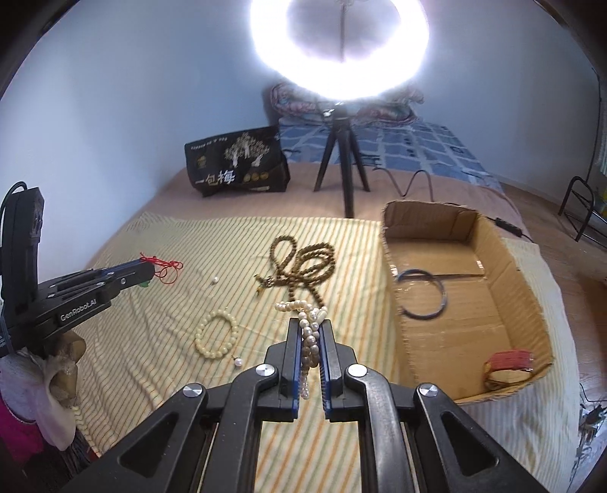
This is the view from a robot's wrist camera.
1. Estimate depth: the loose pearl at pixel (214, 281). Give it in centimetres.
About 31.2 centimeters.
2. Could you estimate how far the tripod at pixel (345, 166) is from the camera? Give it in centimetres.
36.9 centimeters.
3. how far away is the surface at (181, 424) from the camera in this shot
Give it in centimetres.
About 4.9 centimeters from the camera.
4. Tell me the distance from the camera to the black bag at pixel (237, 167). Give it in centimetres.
About 45.3 centimeters from the camera.
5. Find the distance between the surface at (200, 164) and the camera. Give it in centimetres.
I'd say 46.0 centimeters.
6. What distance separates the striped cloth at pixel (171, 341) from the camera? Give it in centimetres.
24.8 centimeters from the camera.
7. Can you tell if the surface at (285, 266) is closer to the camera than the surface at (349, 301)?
No.
